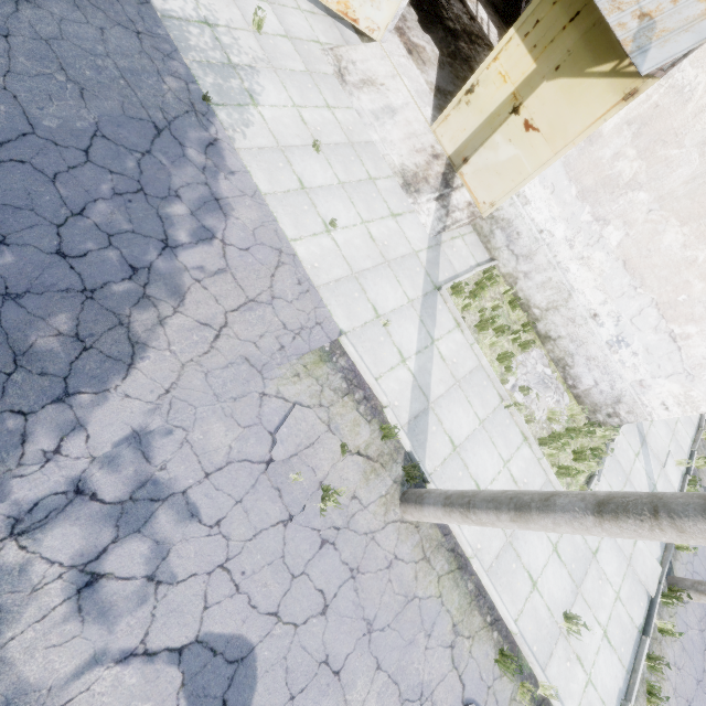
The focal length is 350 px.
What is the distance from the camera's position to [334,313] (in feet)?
21.4

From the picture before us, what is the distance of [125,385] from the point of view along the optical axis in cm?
450

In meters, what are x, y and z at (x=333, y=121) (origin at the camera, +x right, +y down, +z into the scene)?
(-0.45, -5.41, 8.27)

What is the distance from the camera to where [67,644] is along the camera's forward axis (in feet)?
11.6

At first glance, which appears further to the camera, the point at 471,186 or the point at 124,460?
the point at 471,186

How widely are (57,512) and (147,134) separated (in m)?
5.66

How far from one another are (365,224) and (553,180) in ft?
14.6

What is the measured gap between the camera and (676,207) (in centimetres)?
679

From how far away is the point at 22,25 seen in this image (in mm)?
5312

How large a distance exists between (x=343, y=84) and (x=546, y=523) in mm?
10278

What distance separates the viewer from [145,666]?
377 cm

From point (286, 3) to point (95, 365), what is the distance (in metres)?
10.0

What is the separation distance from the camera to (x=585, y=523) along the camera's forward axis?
11.4ft

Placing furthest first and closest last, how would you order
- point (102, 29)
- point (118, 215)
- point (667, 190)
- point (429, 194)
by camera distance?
point (429, 194), point (667, 190), point (102, 29), point (118, 215)

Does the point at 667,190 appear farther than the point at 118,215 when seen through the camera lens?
Yes

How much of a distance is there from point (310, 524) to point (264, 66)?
9.17 metres

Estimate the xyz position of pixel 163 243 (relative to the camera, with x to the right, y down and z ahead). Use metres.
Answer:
(-2.86, -1.66, 5.33)

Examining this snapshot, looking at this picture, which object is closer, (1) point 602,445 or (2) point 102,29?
(2) point 102,29

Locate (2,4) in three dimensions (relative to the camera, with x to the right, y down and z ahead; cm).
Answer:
(-522, -519, 527)

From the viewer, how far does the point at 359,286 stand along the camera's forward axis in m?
7.02

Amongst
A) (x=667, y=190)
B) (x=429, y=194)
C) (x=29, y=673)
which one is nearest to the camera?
(x=29, y=673)

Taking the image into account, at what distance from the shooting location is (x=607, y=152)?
719cm

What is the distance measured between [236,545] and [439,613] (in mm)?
3523
